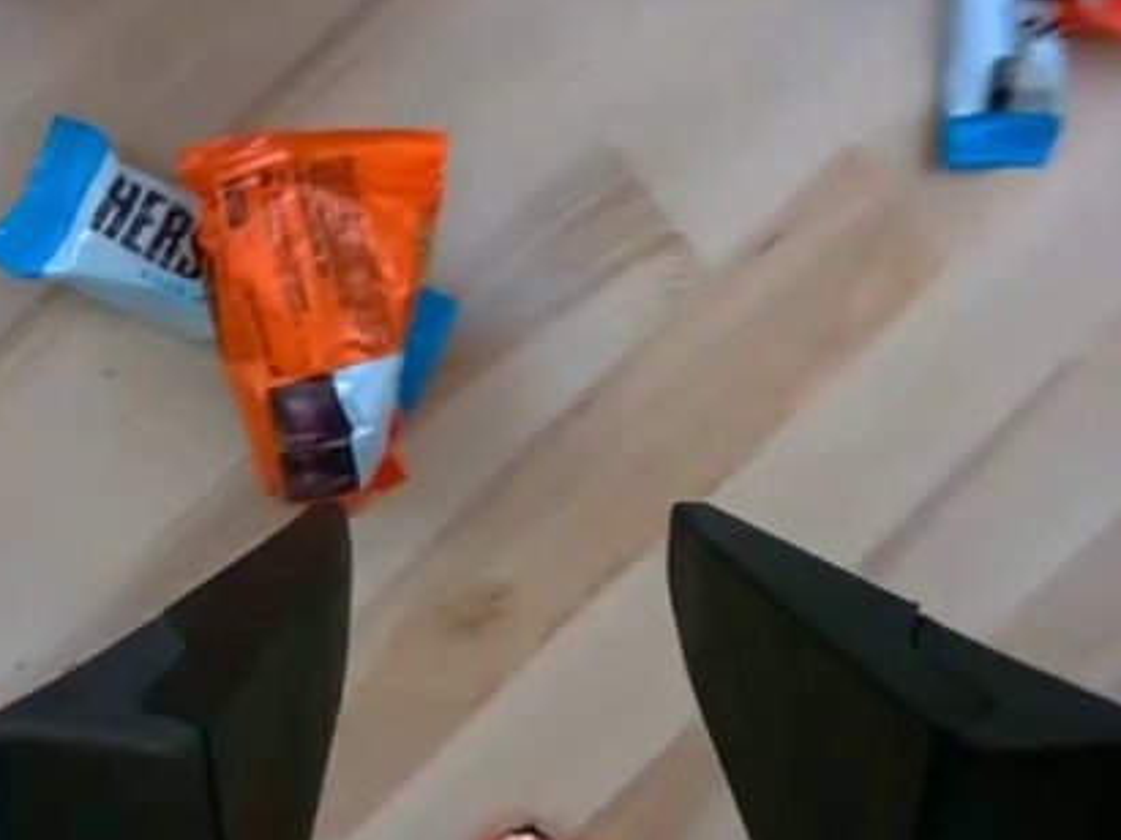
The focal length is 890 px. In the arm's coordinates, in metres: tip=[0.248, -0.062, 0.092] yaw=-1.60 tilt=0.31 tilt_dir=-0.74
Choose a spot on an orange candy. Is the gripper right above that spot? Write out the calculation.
Orange candy: at (323, 295)
Spot straight below the gripper: (393, 418)
Gap right in the image ~ -0.019 m
Gap up in the image ~ 0.028 m
Image right, in the arm's axes = (cos(yaw), sin(yaw)) = (cos(-1.60), sin(-1.60)) = (-0.029, -1.000)
Image up, in the arm's axes = (-sin(yaw), cos(yaw)) = (1.000, -0.029)
Move = gap right * image right + gap up * image up = -0.019 * (-0.029, -1.000) + 0.028 * (1.000, -0.029) = (0.029, 0.018) m
New position = tip + move = (0.248, -0.062) + (0.029, 0.018) = (0.277, -0.044) m
Length of the move = sqrt(0.029**2 + 0.018**2) = 0.034 m
Lined up (within 0.02 m)? 0.034 >= 0.02, so no
